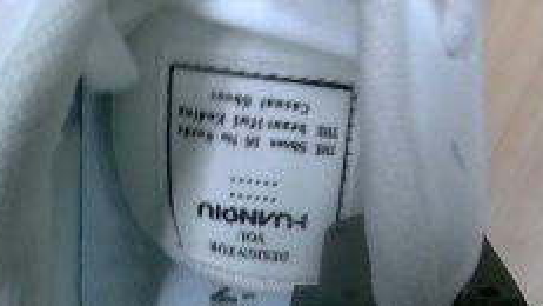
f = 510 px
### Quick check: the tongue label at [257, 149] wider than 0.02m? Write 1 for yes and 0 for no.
1

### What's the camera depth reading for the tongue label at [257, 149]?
0.121m.

